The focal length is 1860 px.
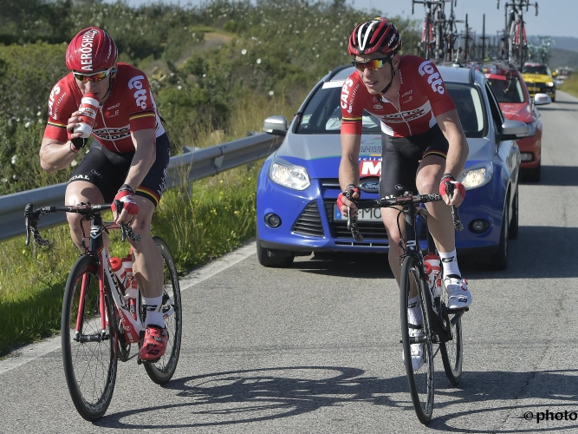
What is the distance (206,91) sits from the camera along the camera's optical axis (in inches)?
1419

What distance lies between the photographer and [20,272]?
15196 mm

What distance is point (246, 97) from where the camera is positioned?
37.5m

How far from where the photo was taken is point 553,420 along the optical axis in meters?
8.95

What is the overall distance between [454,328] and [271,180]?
20.0ft

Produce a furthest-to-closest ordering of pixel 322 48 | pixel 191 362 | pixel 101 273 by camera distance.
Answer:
1. pixel 322 48
2. pixel 191 362
3. pixel 101 273

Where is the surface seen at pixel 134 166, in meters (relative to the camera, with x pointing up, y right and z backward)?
(0.25, -0.75, -9.08)

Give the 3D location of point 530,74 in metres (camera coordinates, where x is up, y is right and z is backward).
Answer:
(6.11, 10.36, -79.77)

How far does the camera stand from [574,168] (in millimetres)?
31878

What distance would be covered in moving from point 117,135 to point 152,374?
1.28 metres

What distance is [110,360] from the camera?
9270 millimetres

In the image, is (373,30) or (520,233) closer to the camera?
(373,30)

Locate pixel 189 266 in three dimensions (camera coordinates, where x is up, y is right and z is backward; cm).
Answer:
(-43, -88, -1645)

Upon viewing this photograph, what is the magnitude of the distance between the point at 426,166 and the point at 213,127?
980 inches

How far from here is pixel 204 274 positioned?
15782mm

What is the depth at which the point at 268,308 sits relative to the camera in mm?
13503

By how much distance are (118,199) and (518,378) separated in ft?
9.40

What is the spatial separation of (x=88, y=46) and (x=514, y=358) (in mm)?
3560

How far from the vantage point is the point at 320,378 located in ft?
33.8

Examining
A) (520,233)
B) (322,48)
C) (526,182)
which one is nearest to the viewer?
(520,233)

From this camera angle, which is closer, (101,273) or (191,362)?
(101,273)

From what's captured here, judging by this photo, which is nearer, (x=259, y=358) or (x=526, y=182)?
(x=259, y=358)

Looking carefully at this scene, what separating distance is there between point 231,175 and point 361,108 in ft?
45.7
